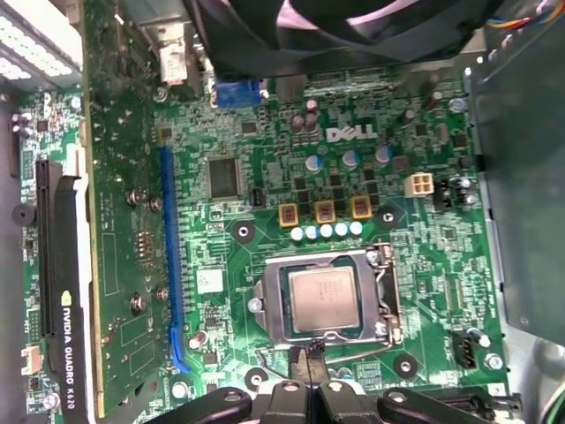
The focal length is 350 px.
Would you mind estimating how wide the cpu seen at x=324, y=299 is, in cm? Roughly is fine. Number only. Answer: 3
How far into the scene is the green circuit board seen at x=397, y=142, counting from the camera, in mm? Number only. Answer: 184
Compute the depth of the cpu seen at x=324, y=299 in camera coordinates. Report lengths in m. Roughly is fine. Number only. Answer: 0.17
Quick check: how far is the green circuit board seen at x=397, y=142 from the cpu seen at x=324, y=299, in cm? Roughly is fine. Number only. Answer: 9
